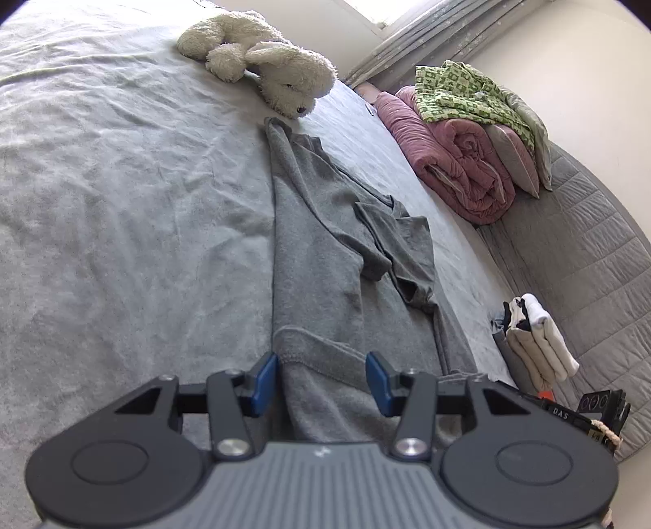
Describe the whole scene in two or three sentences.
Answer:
A grey garment is laid out on a bed with a grey sheet, and a fluffy white stuffed animal lies beyond it. Bedding, including a pink quilt and a green patterned cloth, is piled on the right near a small stack of folded fabric. A dark gripper with two blue-tipped fingers reaches in from the bottom edge.
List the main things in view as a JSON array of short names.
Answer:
["grey garment", "white stuffed animal", "grey bedsheet", "pink quilt", "green patterned cloth", "folded fabrics", "curtain", "gripper"]
Depth reading at the grey bedsheet at (122, 204)? Roughly is fine.
Answer:
From where the picture was taken, the grey bedsheet at (122, 204) is about 15 centimeters away.
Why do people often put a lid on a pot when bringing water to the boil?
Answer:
The lid traps heat, so the water boils sooner.
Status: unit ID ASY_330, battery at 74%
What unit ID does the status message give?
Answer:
ASY_330
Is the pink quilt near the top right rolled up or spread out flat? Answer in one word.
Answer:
Rolled
